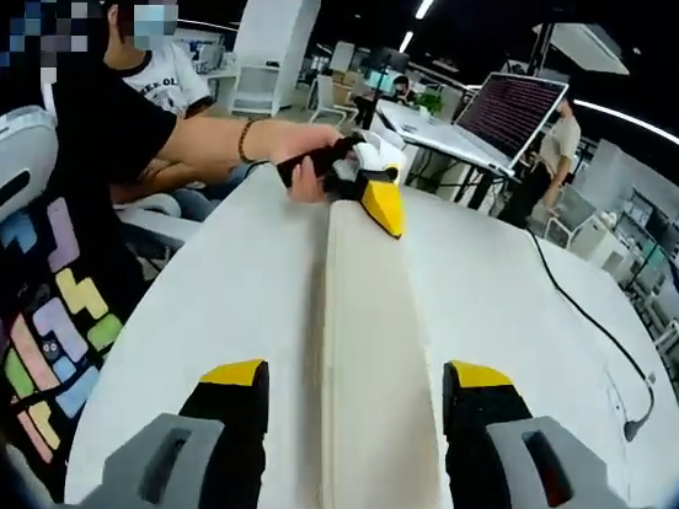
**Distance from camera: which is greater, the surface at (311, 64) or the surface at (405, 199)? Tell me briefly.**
Looks like the surface at (311, 64).

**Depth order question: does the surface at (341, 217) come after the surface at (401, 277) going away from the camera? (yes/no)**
Yes.

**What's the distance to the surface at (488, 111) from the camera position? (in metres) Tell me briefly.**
0.520 m or so.

